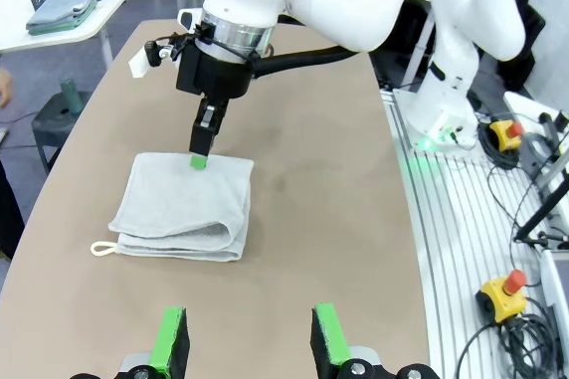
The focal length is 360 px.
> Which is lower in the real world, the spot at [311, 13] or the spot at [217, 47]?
Of the spot at [311, 13] and the spot at [217, 47], the spot at [217, 47] is lower.
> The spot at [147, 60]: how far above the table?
The spot at [147, 60] is 18.6 cm above the table.
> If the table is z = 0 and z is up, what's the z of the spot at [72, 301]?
Measured up from the table, the spot at [72, 301] is at 0.0 cm.
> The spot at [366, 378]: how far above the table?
The spot at [366, 378] is 32.6 cm above the table.
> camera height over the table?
The lens's height over the table is 43.0 cm.
